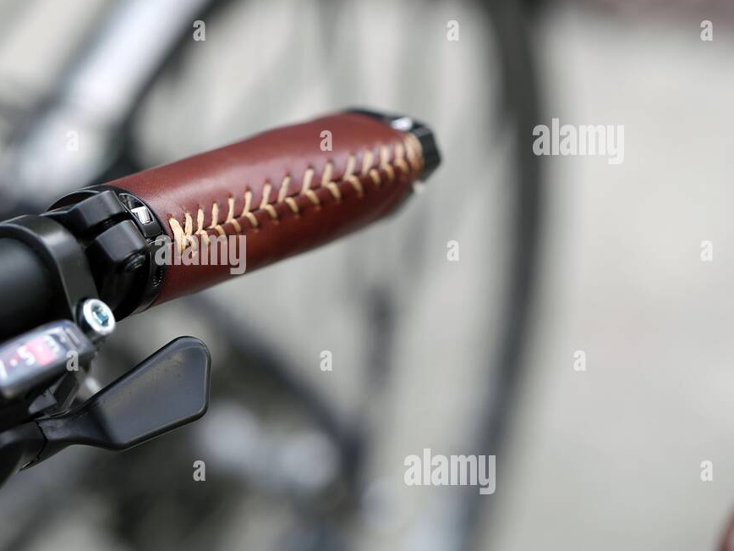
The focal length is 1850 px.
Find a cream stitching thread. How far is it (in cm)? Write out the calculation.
Pixel: (387, 165)
Edges: (172, 234), (420, 150)
Apparent size = sqrt((420 - 172)^2 + (234 - 150)^2) = 262 px
Real size ≈ 9.0 cm
Distance from the camera = focal length * real size / apparent size = 1850 * 9.0 / 262 = 63.5 cm
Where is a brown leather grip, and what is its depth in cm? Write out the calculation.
Pixel: (277, 194)
Edges: (163, 229), (434, 150)
Apparent size = sqrt((434 - 163)^2 + (229 - 150)^2) = 282 px
Real size ≈ 9.3 cm
Distance from the camera = focal length * real size / apparent size = 1850 * 9.3 / 282 = 61.0 cm
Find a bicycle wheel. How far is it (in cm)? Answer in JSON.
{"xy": [372, 284], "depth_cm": 157.2}
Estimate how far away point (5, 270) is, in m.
0.56
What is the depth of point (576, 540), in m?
1.99
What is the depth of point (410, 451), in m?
2.10
